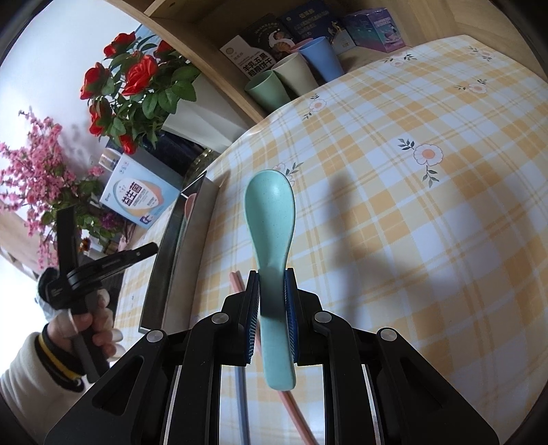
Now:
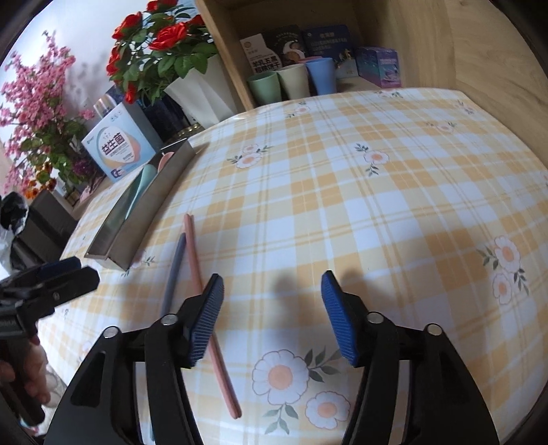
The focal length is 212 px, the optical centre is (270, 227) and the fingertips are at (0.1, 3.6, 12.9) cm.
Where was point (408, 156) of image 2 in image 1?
[460, 143]
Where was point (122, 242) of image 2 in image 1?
[173, 310]
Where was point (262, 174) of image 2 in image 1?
[302, 205]
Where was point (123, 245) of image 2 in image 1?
[174, 313]
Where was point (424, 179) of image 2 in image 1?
[488, 174]
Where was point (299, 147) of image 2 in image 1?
[333, 158]
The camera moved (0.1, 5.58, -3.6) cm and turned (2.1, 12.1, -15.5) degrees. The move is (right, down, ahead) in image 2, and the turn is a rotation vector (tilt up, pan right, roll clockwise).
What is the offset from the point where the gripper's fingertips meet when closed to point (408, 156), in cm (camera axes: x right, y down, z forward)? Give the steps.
Same point in image 1: (460, 143)
Lens distortion: too large to triangulate
Estimated depth ≈ 19.9 cm
Right of the camera ≈ 16.0 cm
Down from the camera ≈ -8.3 cm
Offset = (right, down, depth) − fingertips = (16.0, -8.3, 19.9) − (0.1, 3.6, 12.9) = (15.9, -11.9, 7.0) cm
Would closing now pinch that exact spot? no
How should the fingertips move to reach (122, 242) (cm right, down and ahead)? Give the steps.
Same point in image 1: (173, 310)
Lens distortion: too large to triangulate
Estimated depth ≈ 22.9 cm
Right of the camera ≈ -19.4 cm
Down from the camera ≈ 2.0 cm
Offset = (right, down, depth) − fingertips = (-19.4, 2.0, 22.9) − (0.1, 3.6, 12.9) = (-19.5, -1.6, 10.0) cm
Would closing now pinch that exact spot? no
